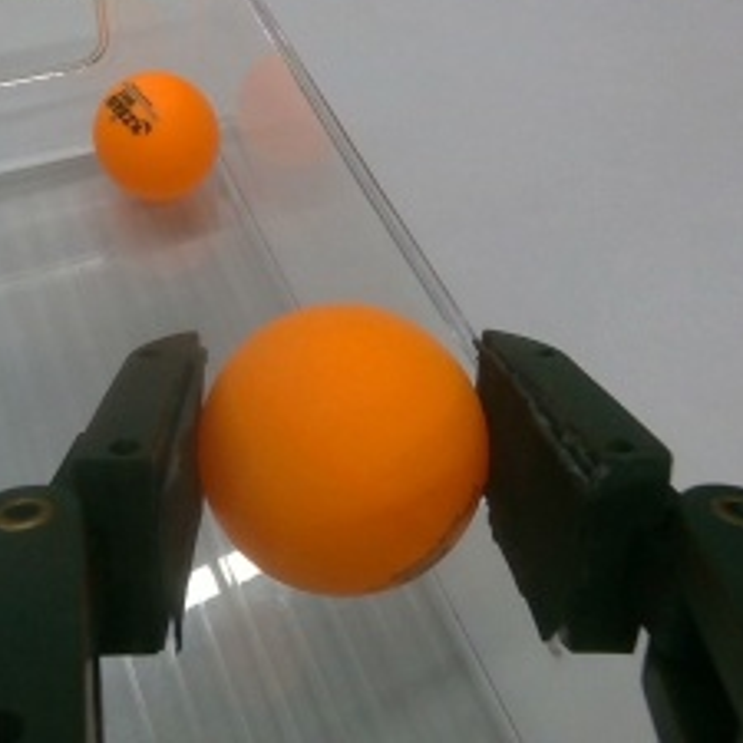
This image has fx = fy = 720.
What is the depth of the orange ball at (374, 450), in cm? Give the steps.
Physical size ≈ 3.6 cm
Edge pixels: (203, 450), (487, 450)
Size in the image = 487 - 203 = 284 px
Depth = focal length · physical size / size in the image = 720 · 3.6 / 284 = 9.1 cm
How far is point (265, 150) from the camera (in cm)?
26.8
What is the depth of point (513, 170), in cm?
27.6
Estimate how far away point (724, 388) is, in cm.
23.5
